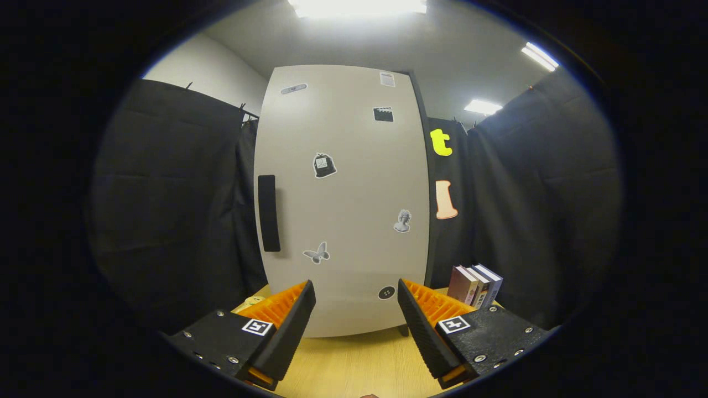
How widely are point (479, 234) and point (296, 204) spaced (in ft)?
3.998

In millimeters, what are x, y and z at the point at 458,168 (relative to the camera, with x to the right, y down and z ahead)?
(802, -350, 1275)

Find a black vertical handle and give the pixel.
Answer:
(269,213)

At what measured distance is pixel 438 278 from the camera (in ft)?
3.560

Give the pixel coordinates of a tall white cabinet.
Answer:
(343,199)

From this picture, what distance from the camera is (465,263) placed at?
1081 millimetres

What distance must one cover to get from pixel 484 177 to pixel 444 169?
0.330 m

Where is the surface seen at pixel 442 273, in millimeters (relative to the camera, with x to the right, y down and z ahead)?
(588, 542, 1088)

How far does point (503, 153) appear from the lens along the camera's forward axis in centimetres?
87.9

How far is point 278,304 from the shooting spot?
0.329ft

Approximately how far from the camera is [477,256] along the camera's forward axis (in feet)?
3.312

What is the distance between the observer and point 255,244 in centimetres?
95.6

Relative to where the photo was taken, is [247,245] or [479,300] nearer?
[479,300]

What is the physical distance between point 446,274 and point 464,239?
0.317 meters

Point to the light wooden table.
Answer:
(354, 359)

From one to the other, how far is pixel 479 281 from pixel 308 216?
55.6 centimetres

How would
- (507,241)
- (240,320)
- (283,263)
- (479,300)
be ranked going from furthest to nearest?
(507,241), (479,300), (283,263), (240,320)

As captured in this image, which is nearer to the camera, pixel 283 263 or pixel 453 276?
pixel 283 263

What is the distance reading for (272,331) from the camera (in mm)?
63

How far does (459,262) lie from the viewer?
1.089m
